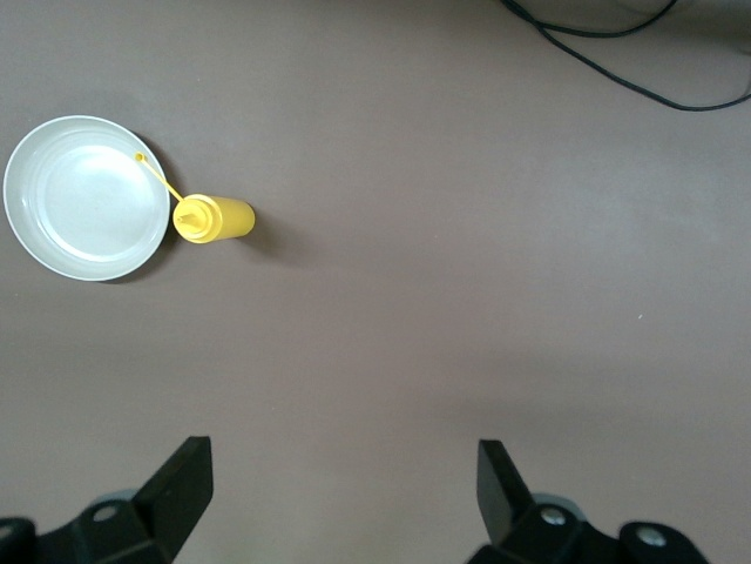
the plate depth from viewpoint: 569 mm
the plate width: 199 mm
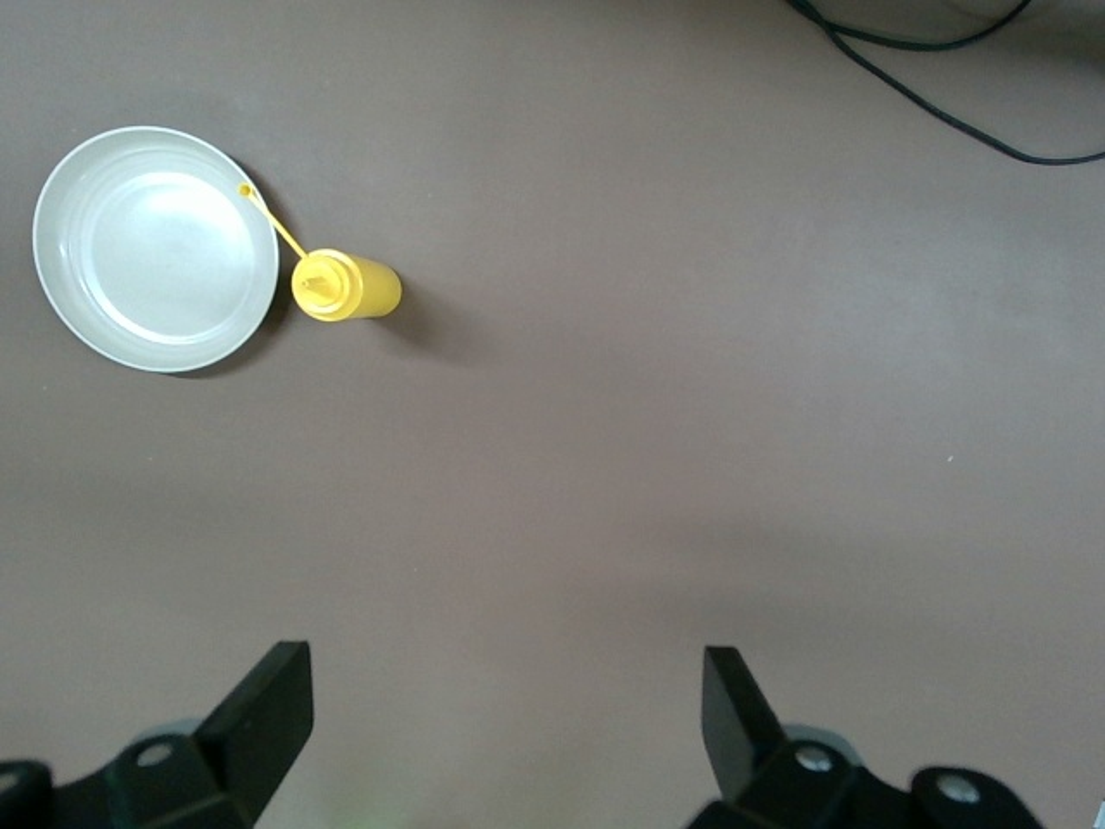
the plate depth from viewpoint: 567 mm
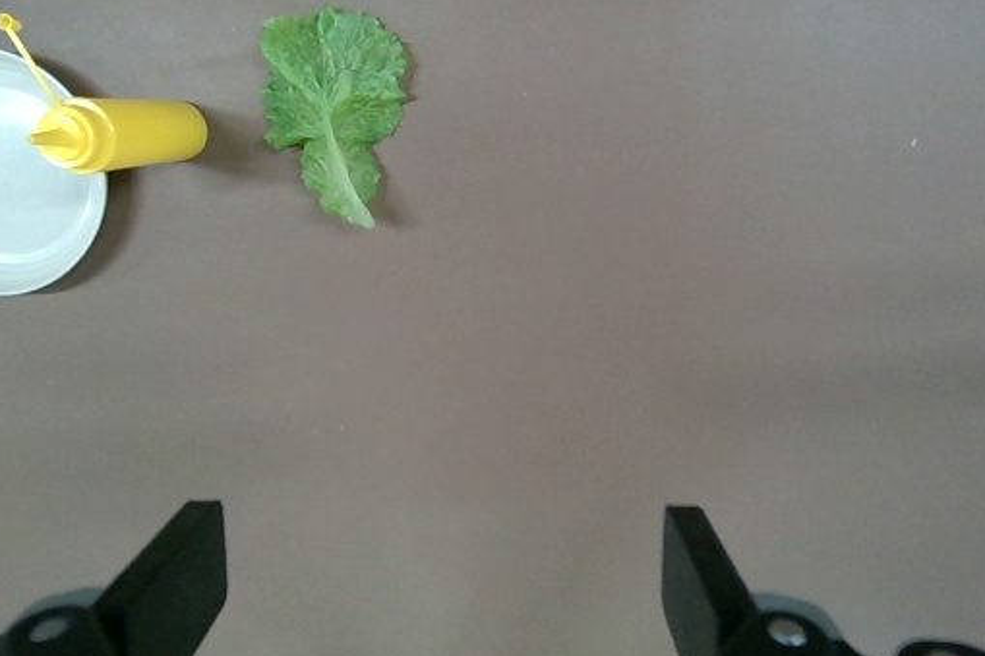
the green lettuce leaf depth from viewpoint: 568 mm
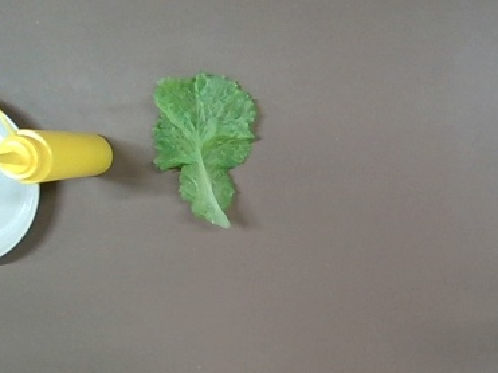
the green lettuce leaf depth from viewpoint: 564 mm
